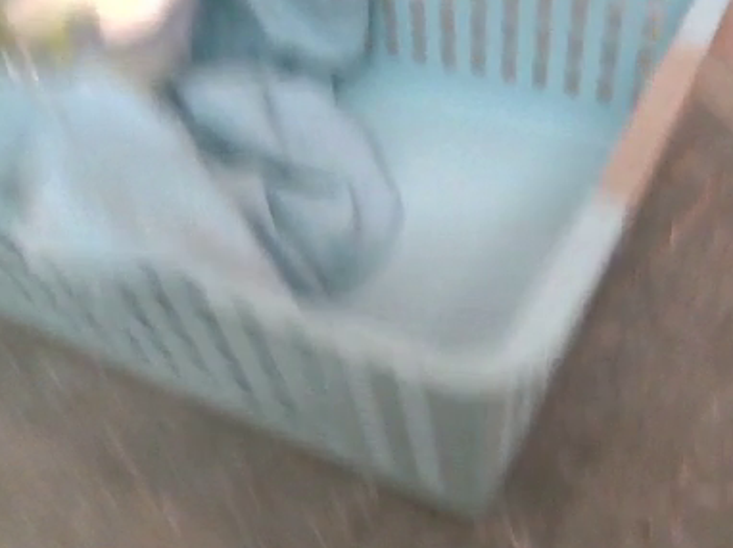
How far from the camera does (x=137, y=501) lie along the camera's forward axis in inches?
9.29

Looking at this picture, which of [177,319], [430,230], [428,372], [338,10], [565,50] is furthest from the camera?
[338,10]

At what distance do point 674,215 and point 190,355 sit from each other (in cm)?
19.3

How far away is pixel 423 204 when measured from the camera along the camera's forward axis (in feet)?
1.007

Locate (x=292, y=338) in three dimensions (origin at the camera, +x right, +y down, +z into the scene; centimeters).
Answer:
(-1.7, 1.5, 17.5)

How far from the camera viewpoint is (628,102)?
1.028ft

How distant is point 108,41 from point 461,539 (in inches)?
9.30

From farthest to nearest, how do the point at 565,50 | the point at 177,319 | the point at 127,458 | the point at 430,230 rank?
the point at 565,50
the point at 430,230
the point at 127,458
the point at 177,319

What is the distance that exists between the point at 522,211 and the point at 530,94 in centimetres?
6.9

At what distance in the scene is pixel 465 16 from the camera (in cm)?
33.5

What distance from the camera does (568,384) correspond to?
0.796 feet

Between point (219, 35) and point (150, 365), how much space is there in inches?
6.08

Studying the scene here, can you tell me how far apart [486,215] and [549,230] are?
0.026 m

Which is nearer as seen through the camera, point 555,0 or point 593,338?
point 593,338

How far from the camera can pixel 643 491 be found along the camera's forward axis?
21.3cm

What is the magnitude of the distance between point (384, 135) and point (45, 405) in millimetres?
177

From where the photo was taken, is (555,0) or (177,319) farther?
(555,0)

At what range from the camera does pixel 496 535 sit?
21.1 centimetres

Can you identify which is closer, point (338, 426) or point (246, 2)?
point (338, 426)

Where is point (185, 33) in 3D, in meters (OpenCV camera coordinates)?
(-0.073, -0.097, 0.319)

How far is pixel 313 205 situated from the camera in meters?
0.300

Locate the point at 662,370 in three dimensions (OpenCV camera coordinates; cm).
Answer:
(9.9, 3.2, 24.1)

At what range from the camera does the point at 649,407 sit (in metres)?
0.232
